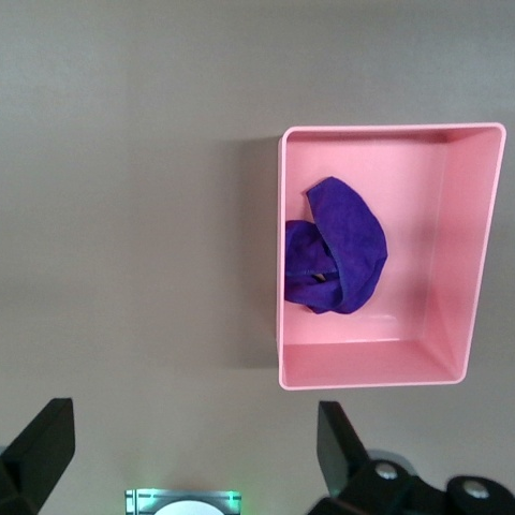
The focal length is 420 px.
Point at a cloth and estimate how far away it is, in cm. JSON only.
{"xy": [339, 249], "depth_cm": 52.6}
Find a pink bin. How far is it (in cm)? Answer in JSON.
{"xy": [477, 247], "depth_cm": 48.9}
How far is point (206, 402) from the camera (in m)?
0.65
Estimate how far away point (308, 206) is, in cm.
56.2
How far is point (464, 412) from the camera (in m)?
0.67
